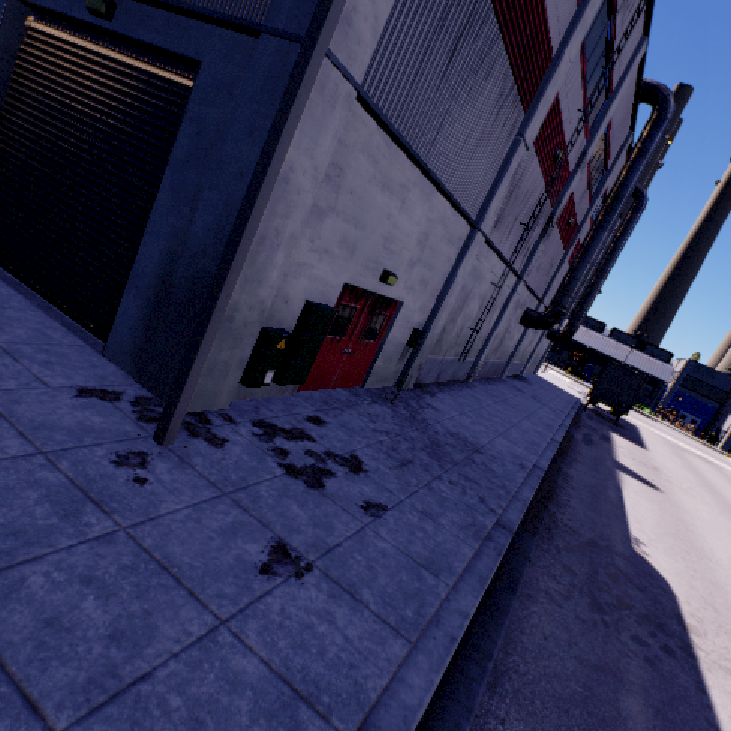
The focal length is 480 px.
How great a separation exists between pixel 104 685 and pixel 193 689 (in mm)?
535

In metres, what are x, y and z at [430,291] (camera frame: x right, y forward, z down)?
(1.76, 12.69, -1.95)

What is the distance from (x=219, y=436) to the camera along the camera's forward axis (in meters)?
6.52

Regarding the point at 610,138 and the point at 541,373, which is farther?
the point at 541,373

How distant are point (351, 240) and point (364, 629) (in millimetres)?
6195

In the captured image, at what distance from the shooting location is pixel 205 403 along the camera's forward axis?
22.9ft

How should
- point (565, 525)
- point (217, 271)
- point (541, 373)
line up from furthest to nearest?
point (541, 373)
point (565, 525)
point (217, 271)

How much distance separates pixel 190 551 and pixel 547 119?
14665 mm

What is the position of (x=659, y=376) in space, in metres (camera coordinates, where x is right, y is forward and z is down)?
(47.29, 74.84, 1.90)

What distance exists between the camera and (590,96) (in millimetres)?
16713

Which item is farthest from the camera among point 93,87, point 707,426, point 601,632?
point 707,426

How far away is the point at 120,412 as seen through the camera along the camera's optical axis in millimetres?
6023

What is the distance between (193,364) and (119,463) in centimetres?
127

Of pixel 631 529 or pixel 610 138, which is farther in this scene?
pixel 610 138

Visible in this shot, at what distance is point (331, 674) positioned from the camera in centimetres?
368

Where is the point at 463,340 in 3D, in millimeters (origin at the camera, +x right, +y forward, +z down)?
(3702, 17782, -898)

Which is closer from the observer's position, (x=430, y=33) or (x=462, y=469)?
(x=430, y=33)

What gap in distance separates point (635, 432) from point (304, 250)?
36846 mm

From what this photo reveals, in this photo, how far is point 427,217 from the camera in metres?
10.5

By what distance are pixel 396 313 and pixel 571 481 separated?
715cm

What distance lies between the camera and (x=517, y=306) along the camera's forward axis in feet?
75.3

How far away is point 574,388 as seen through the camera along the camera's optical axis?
4809cm

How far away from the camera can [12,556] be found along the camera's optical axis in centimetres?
353
